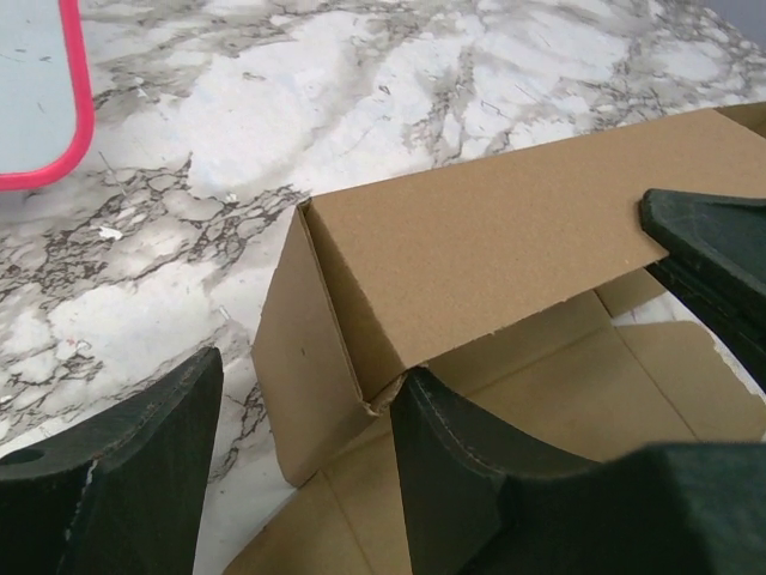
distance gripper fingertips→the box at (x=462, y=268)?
5 centimetres
